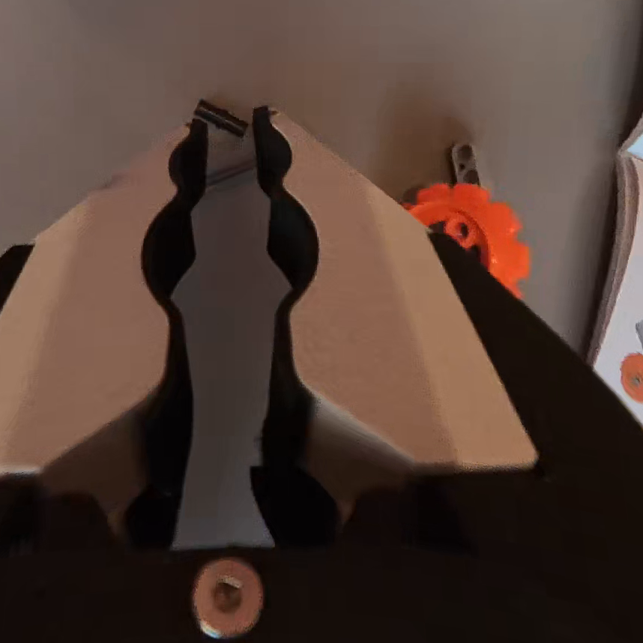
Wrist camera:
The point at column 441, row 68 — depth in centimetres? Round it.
19 cm
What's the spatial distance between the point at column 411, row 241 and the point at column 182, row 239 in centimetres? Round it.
4 cm
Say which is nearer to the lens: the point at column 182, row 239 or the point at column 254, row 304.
the point at column 182, row 239
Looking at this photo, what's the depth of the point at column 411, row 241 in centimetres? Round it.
10 cm
